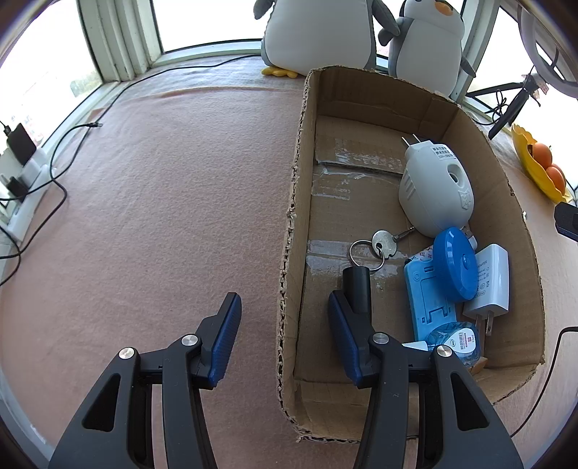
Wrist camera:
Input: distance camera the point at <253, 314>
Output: ~5.1 inches
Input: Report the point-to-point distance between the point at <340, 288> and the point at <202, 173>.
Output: ~5.7 inches
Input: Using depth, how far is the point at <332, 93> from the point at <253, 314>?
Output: ~8.4 inches
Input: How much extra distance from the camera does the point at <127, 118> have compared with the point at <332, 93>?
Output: ~1.8 inches
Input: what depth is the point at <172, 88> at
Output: ~10.5 inches
